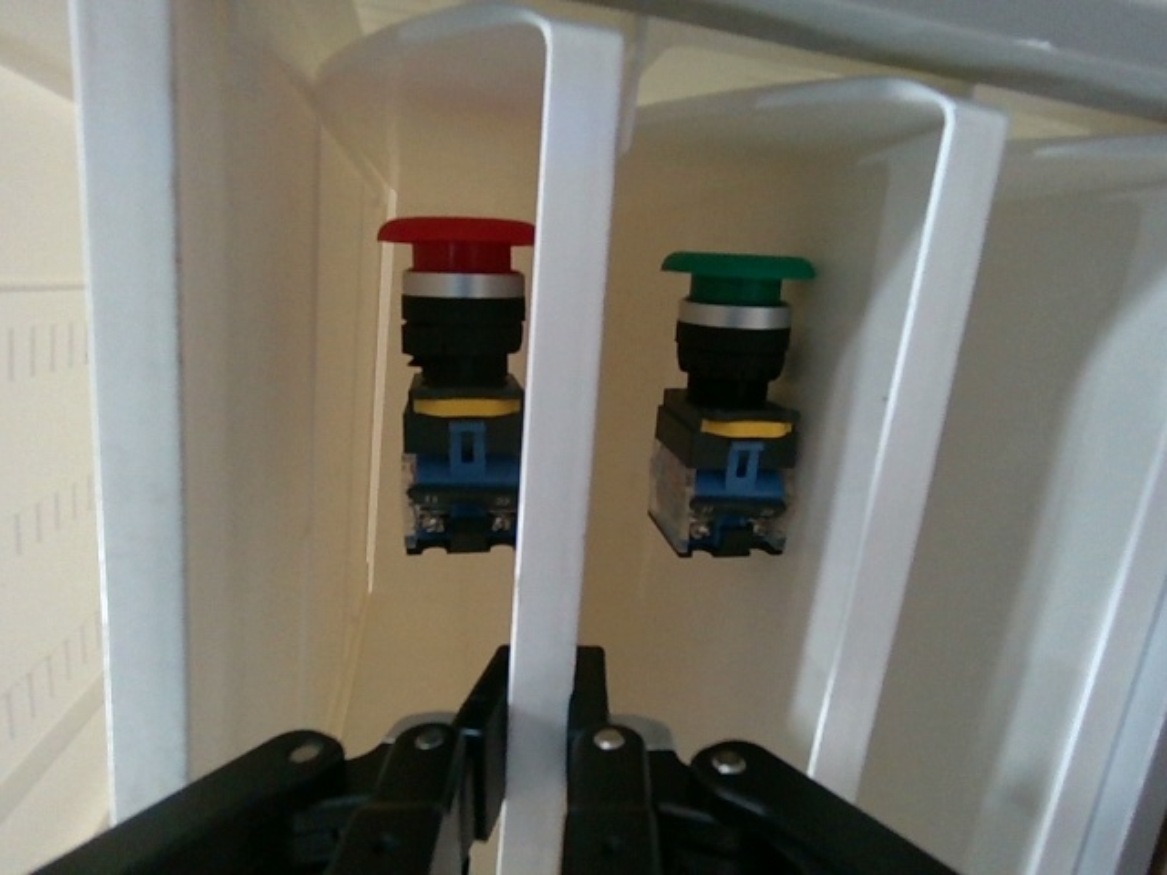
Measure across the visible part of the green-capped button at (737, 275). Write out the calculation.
Real size ≈ 1.3 cm
Edges: (736, 305), (739, 254)
Apparent size = √((739 − 736)² + (305 − 254)²) = 51 px
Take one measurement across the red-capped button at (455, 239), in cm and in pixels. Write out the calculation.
Real size ≈ 1.2 cm
Edges: (455, 217), (455, 272)
Apparent size = 272 − 217 = 55 px
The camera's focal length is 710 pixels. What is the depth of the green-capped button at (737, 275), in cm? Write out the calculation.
Distance = focal length × real size ÷ apparent size = 710 × 1.3 ÷ 51 = 18.1 cm
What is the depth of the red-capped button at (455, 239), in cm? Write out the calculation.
Distance = focal length × real size ÷ apparent size = 710 × 1.2 ÷ 55 = 15.5 cm
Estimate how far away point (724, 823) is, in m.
0.10
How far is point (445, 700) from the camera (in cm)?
33.7
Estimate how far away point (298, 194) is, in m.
0.17
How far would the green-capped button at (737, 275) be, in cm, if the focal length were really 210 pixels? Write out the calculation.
Distance = focal length × real size ÷ apparent size = 210 × 1.3 ÷ 51 = 5.4 cm
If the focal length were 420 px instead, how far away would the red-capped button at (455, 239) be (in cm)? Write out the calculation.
Distance = focal length × real size ÷ apparent size = 420 × 1.2 ÷ 55 = 9.2 cm
